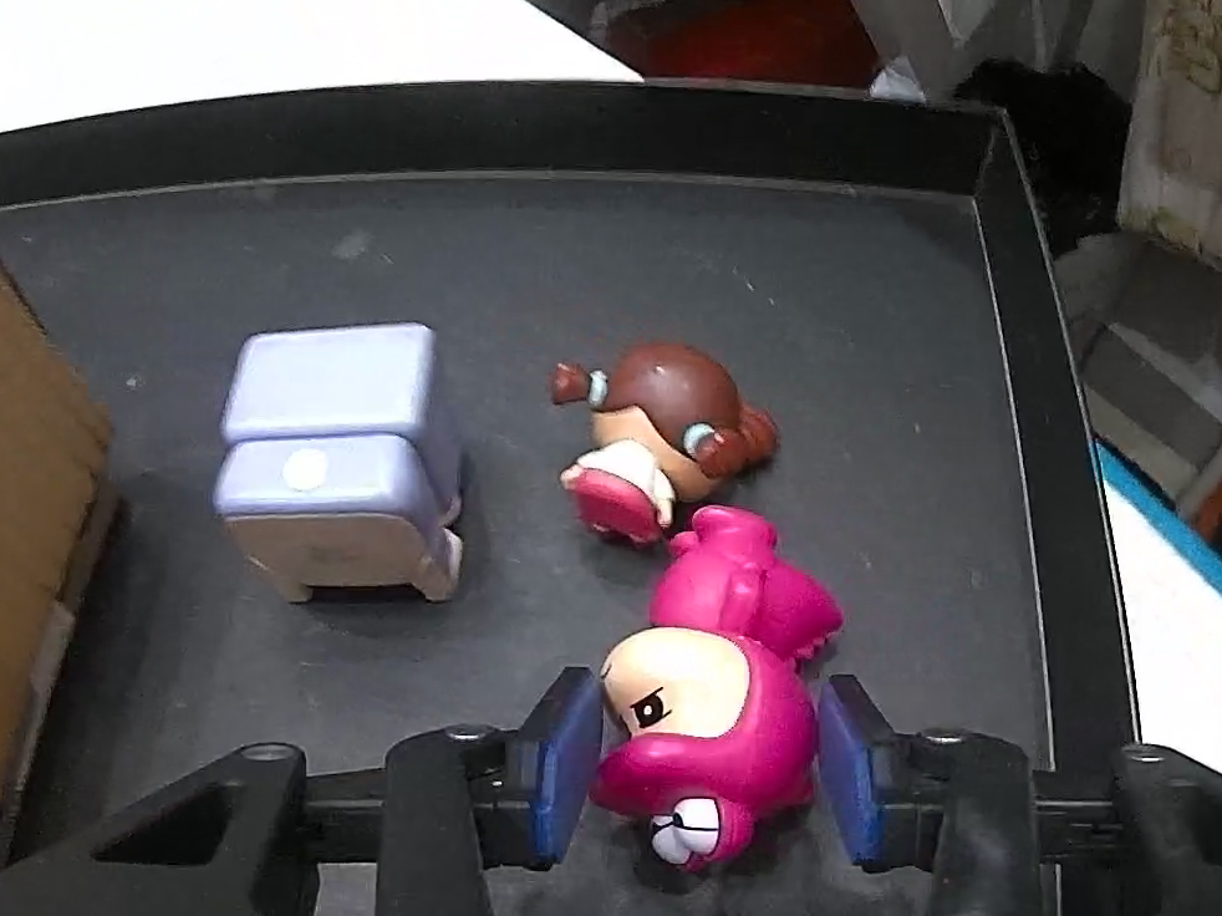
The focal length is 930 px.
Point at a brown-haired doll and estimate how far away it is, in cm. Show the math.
Position in the image: (673, 425)
Opposite edges: (562, 485), (723, 367)
Span in pixels = sqrt((723 - 562)^2 + (485 - 367)^2) = 200 px
Physical span ≈ 4.2 cm
Distance from the camera = focal length * physical span / span in pixels = 930 * 4.2 / 200 = 19.5 cm
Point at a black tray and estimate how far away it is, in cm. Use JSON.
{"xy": [854, 250], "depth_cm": 25.6}
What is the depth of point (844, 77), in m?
0.692
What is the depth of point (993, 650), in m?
0.193
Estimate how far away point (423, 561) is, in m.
0.179
